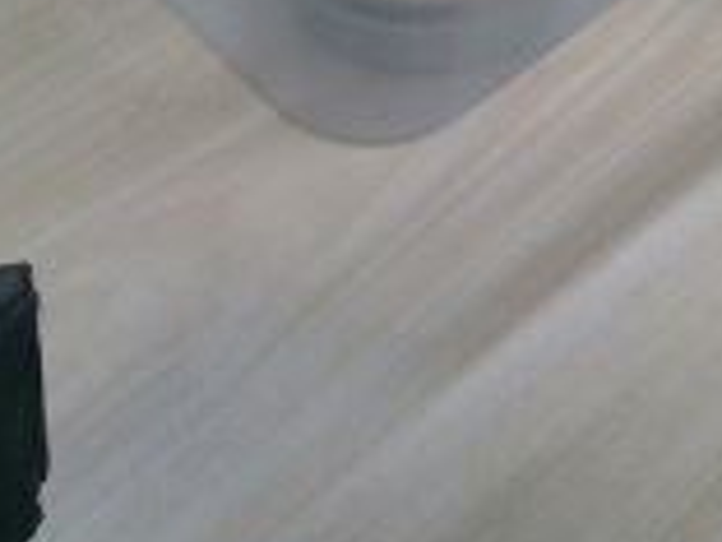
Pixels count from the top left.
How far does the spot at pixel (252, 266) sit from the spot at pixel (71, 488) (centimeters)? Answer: 5.6cm.
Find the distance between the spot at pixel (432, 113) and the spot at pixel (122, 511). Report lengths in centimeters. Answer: 10.7cm.
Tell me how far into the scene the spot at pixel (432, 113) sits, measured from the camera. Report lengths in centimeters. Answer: 22.4cm.
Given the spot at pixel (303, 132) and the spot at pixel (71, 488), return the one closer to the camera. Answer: The spot at pixel (71, 488).
